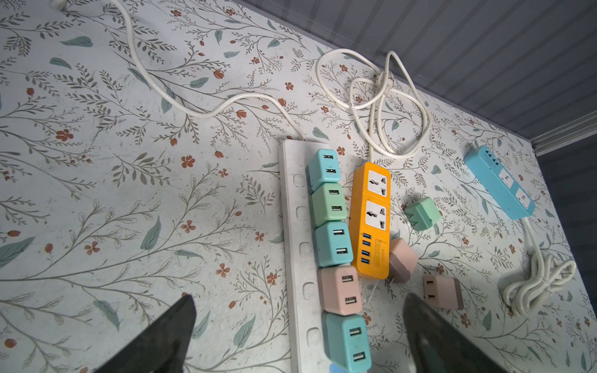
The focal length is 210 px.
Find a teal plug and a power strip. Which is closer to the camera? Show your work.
Teal plug: pixel (423, 215), depth: about 33.7 cm
Power strip: pixel (309, 360), depth: about 21.3 cm
Compare the depths: 21.3 < 33.7
Answer: power strip
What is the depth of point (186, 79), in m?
0.311
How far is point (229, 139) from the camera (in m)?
0.300
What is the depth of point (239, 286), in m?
0.241
